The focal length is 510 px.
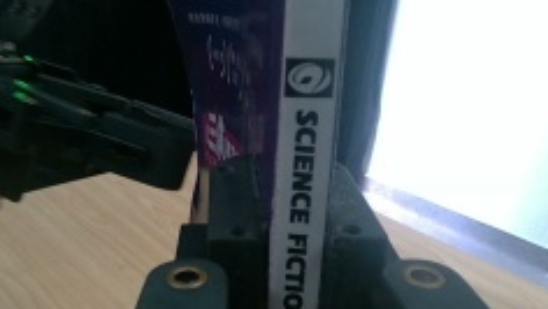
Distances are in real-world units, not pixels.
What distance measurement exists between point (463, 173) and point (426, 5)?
610mm

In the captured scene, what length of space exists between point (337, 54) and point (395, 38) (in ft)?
6.465

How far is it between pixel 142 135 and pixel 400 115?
1881mm

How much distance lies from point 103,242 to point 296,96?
44.2 centimetres

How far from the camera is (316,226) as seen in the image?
73 millimetres

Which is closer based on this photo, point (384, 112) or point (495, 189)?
point (495, 189)

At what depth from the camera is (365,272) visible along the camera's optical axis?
78mm

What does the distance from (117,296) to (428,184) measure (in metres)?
1.735

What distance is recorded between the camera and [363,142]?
6.759ft

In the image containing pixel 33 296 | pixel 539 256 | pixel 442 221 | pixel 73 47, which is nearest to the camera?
pixel 33 296

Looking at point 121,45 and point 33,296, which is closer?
point 33,296

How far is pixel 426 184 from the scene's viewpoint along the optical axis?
6.522 ft

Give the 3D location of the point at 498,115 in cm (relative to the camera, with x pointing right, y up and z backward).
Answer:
(74.4, 13.1, -175.6)

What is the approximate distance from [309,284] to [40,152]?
156 mm

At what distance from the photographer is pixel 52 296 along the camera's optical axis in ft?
1.262

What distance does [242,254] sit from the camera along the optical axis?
0.257 feet

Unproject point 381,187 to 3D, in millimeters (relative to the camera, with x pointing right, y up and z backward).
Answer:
(436, -134, -2105)

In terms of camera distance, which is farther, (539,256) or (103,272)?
(539,256)

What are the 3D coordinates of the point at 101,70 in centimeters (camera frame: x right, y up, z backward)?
(-46.2, 22.3, -131.5)

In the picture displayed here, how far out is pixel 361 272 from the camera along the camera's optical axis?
7.8cm

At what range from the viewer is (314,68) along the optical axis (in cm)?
6.6

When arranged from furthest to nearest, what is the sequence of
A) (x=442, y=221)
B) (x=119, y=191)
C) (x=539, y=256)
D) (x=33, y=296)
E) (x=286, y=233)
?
(x=442, y=221), (x=539, y=256), (x=119, y=191), (x=33, y=296), (x=286, y=233)

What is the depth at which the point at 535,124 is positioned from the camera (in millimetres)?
1688
